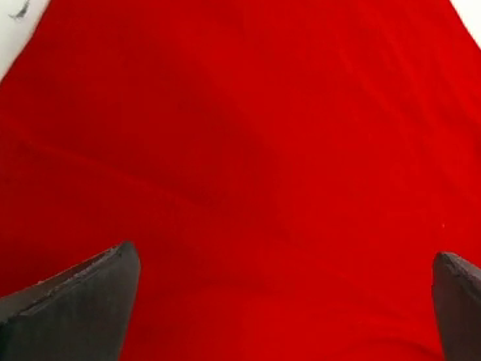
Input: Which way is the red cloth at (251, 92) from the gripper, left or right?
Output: Left
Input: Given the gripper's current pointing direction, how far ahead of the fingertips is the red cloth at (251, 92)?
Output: 0.144 m
